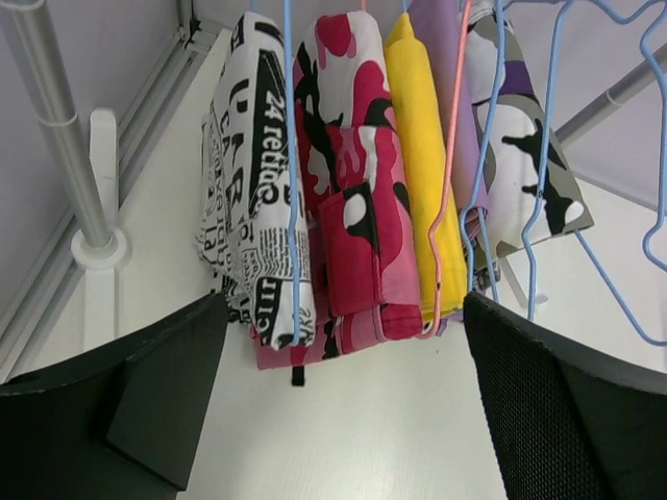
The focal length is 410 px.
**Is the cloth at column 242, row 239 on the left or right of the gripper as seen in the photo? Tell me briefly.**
That's left.

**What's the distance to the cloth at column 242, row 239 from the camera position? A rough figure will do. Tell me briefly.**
About 0.30 metres.

